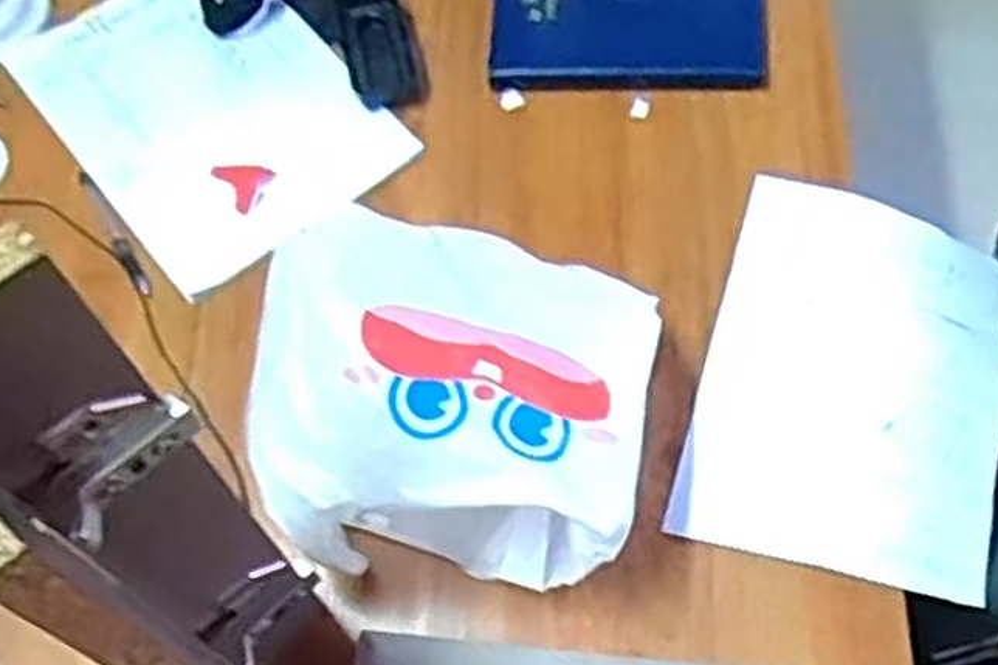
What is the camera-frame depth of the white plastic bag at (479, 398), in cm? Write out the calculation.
Edge pixels: (248, 396), (649, 396)
Actual size parallel to the image plane ~ 24.9 cm
Size in the image = 649 - 248 = 401 px
Focal length ~ 1140 px
Distance from the camera = focal length * actual size / size in the image = 1140 * 24.9 / 401 = 70.8 cm
